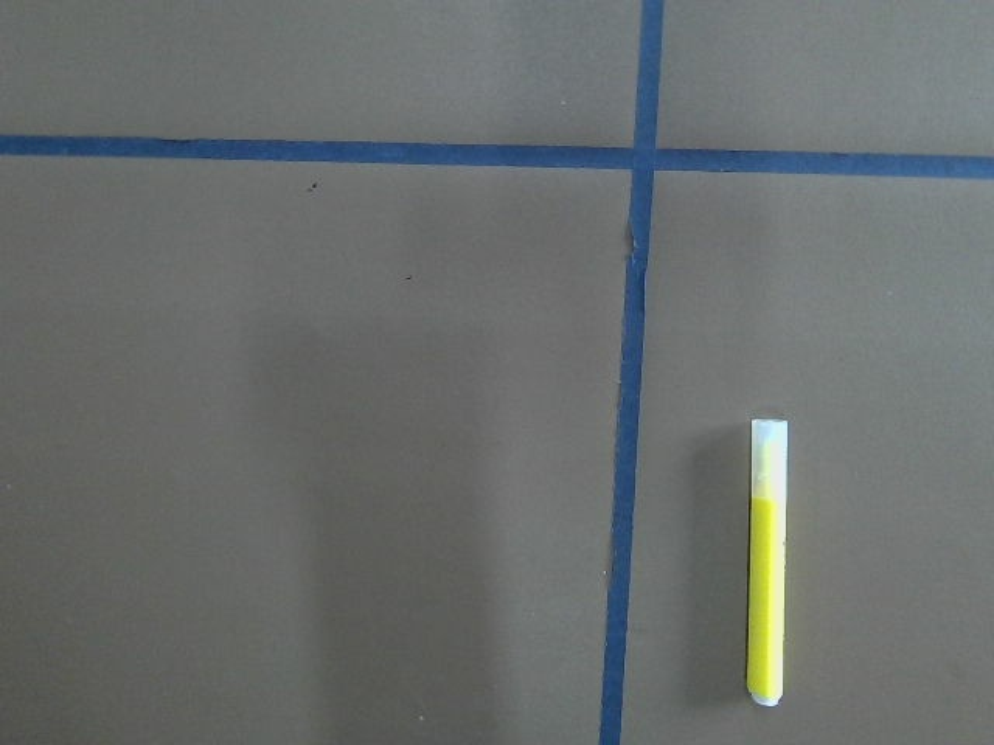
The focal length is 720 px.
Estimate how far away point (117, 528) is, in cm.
36.6
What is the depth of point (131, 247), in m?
0.360
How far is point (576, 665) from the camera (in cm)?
35.0
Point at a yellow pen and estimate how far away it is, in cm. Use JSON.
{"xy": [766, 564], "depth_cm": 33.2}
